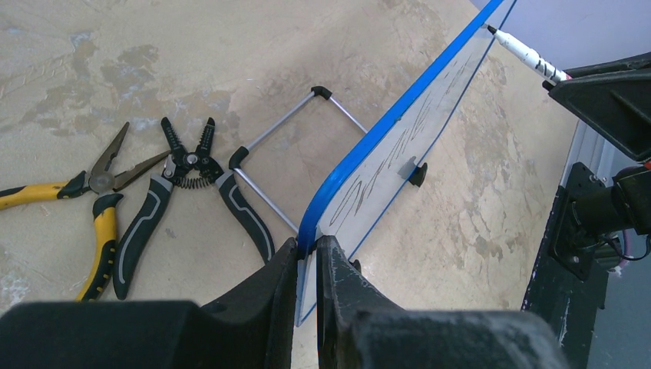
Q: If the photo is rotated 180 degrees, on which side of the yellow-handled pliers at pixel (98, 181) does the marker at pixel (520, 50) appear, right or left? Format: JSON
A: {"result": "left"}
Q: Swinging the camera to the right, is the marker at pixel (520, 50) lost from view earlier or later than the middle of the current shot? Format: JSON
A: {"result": "later"}
